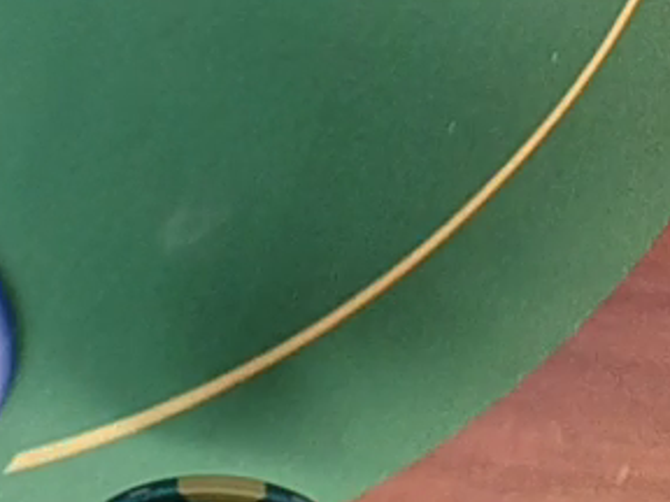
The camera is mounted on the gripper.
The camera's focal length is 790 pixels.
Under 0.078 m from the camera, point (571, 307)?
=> no
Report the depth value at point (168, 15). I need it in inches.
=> 4.5
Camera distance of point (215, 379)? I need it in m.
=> 0.134
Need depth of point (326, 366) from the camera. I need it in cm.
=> 13.9
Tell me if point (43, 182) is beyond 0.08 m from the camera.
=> yes
